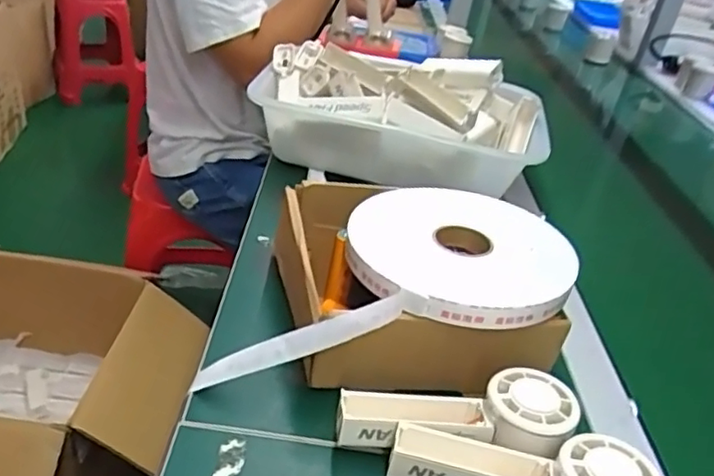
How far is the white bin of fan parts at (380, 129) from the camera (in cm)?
78.3
